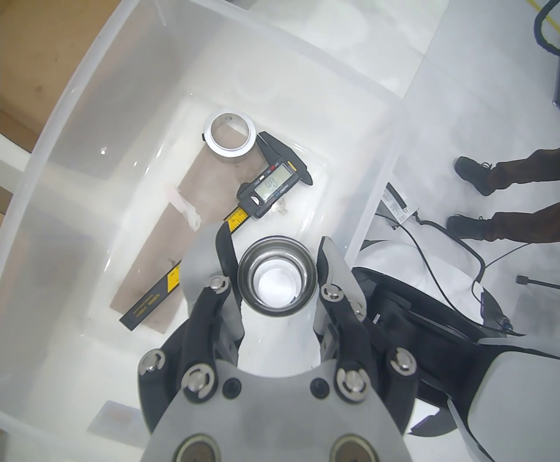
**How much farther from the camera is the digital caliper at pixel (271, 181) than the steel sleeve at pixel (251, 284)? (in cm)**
~9.2 cm

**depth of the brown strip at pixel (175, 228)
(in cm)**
~20.7 cm

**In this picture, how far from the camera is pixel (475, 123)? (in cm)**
~106.6 cm

